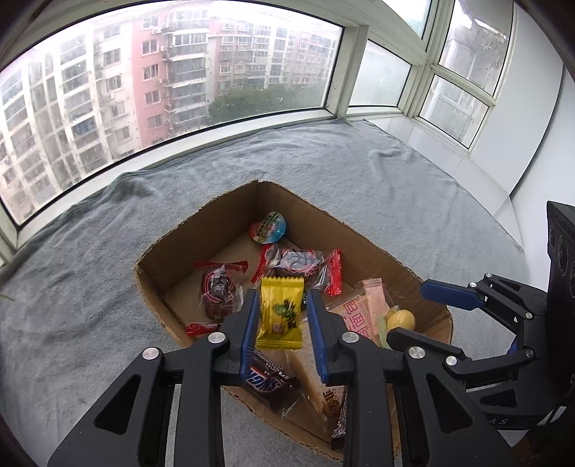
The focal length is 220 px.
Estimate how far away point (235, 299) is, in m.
0.19
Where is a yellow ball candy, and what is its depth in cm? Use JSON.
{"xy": [400, 319], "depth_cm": 16.7}
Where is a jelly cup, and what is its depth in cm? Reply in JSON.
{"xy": [268, 227], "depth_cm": 24.6}
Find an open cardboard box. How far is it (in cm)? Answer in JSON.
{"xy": [201, 230], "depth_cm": 20.9}
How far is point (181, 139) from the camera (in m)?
0.37
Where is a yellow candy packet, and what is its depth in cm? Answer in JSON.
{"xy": [281, 313], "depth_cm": 11.6}
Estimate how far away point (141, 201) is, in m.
0.28
